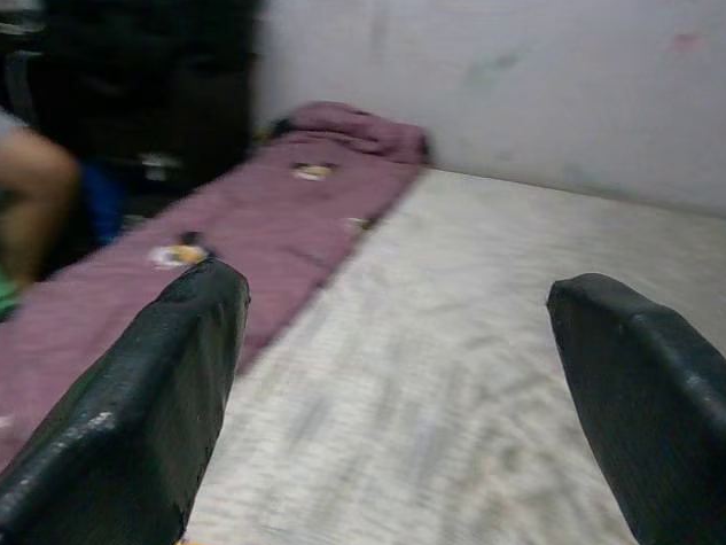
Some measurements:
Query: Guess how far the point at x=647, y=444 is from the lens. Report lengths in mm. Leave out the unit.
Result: 70
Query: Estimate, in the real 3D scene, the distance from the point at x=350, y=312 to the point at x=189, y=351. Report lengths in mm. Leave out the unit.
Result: 666
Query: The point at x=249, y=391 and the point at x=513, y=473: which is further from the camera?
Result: point at x=249, y=391
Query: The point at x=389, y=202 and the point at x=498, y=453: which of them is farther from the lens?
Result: point at x=389, y=202
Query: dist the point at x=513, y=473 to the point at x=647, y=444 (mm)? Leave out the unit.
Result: 486
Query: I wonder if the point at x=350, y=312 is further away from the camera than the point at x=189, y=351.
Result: Yep
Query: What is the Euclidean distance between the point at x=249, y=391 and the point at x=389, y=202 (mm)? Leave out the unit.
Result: 608
